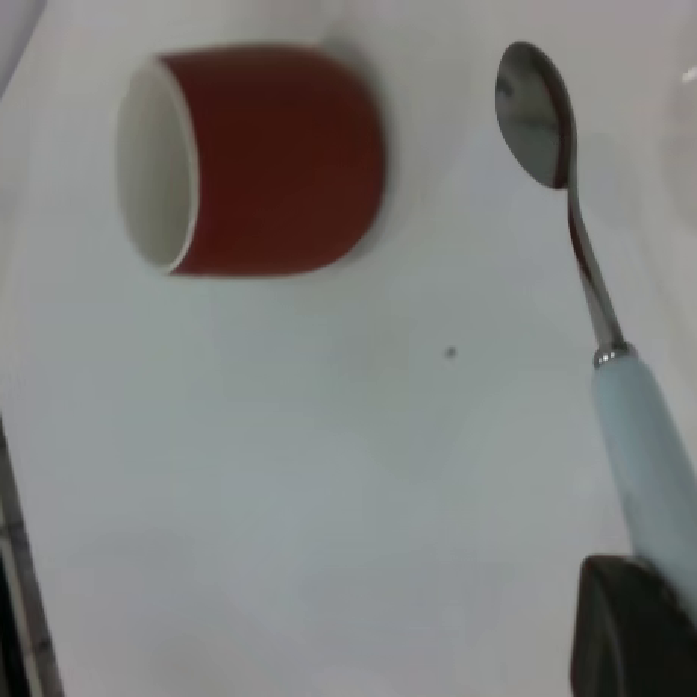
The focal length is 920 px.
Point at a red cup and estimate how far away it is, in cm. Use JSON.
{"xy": [252, 147], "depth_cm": 33.4}
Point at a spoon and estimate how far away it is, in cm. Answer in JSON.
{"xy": [676, 537], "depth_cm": 11.7}
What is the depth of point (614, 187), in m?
0.29
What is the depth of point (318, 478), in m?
0.46
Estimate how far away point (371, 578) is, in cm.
43.1
